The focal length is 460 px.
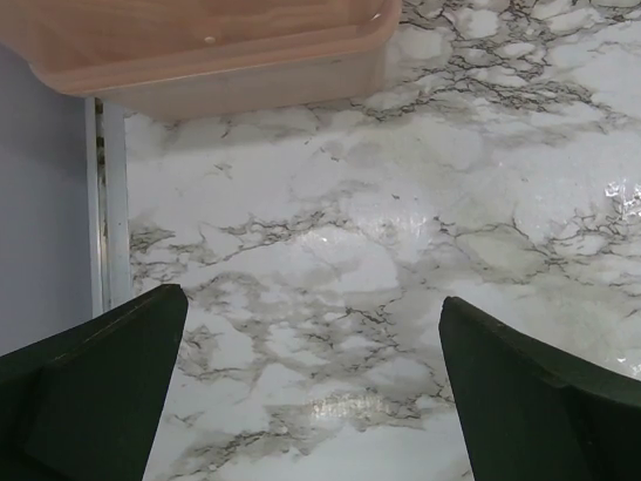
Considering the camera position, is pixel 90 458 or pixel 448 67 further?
pixel 448 67

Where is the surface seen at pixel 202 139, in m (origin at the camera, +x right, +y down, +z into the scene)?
(-0.096, -0.082, 0.372)

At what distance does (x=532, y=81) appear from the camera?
325mm

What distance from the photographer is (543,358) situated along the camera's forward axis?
0.296 feet

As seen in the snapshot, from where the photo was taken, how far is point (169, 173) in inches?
14.80

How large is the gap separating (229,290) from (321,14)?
0.21 metres

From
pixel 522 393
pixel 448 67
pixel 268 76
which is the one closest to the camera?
pixel 522 393

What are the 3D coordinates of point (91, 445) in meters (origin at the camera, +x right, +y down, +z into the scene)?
(-0.050, 0.045, 0.099)

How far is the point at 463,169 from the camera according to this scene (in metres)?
0.33

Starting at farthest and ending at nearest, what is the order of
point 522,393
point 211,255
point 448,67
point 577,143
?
point 211,255
point 448,67
point 577,143
point 522,393

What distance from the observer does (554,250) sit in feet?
1.03

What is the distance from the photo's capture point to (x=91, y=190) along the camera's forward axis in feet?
1.34

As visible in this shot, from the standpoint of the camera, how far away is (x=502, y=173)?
32.5 centimetres

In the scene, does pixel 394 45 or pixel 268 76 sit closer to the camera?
pixel 268 76

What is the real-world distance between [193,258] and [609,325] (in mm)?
305

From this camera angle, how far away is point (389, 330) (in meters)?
0.33

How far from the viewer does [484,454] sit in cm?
10.4

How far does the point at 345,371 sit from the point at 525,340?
0.25 m

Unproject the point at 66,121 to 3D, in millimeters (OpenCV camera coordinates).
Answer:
(-226, -106, 407)

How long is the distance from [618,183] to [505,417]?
0.28 metres

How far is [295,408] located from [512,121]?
0.26m

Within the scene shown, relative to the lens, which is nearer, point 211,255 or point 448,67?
point 448,67

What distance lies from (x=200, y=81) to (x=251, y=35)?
62mm
